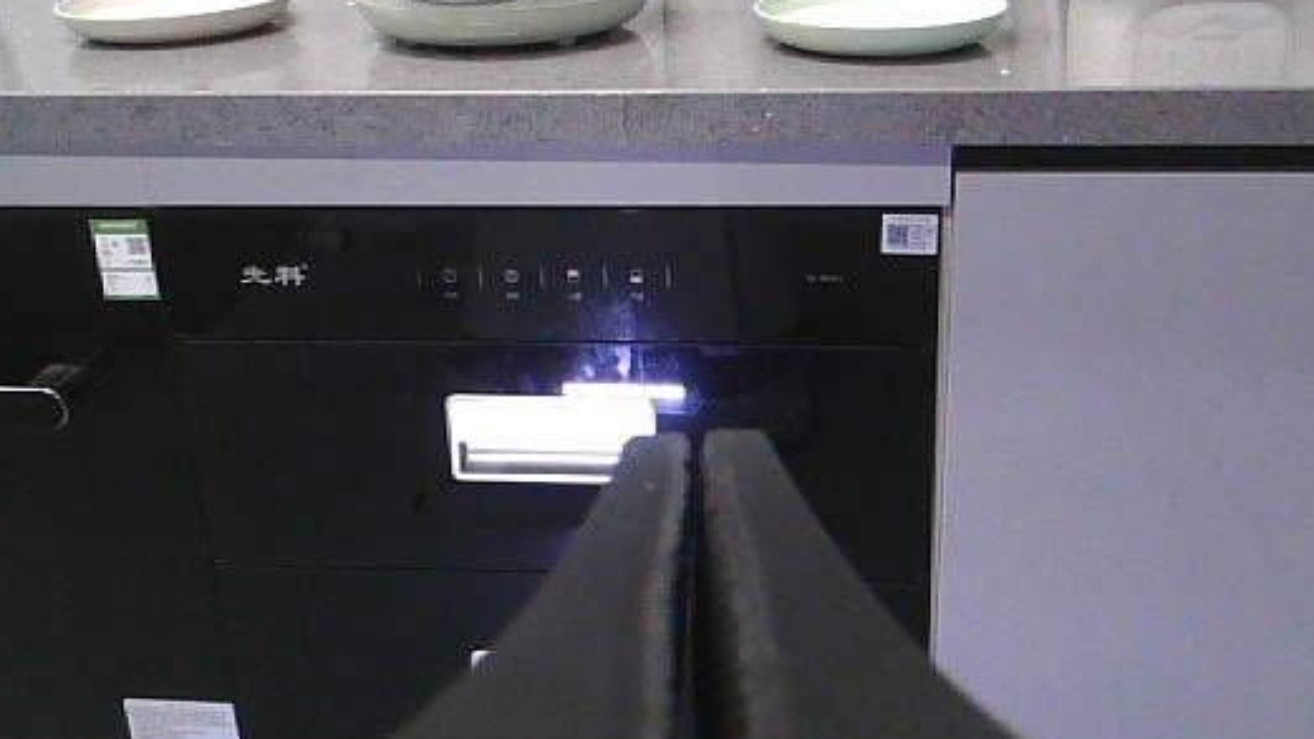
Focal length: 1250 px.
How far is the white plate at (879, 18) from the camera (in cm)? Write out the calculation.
Real span ≈ 19.5 cm
Edges: (760, 18), (1000, 18)
Span in the image = 1000 - 760 = 240 px
Distance from the camera = focal length · real span / span in the image = 1250 · 19.5 / 240 = 101.6 cm
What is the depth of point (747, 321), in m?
0.955
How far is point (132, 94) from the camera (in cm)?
89.9
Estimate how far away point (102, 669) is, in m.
1.094
